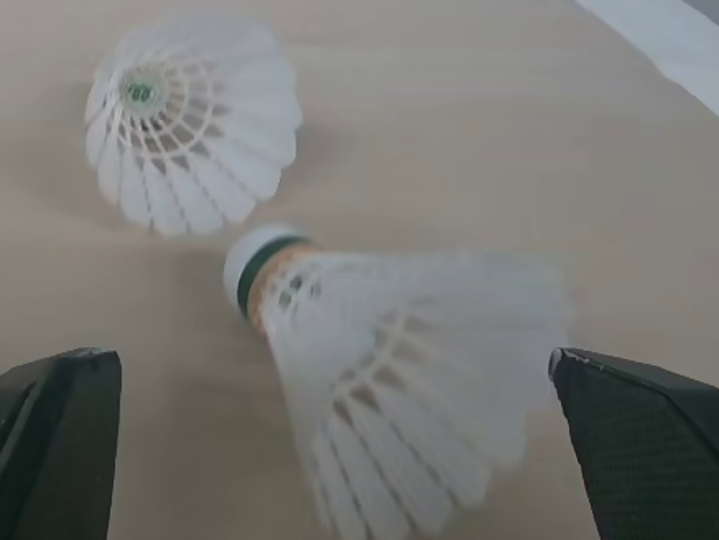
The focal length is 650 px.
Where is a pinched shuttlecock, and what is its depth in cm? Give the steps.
Position in the image: (194, 116)
Endpoints: (193, 13), (193, 232)
Size in pixels = 232 - 13 = 219 px
True size ≈ 6.1 cm
Distance from the camera = focal length * true size / size in pixels = 650 * 6.1 / 219 = 18.1 cm
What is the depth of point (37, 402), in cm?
7.2
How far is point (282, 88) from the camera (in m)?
0.180
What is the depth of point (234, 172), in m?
0.181
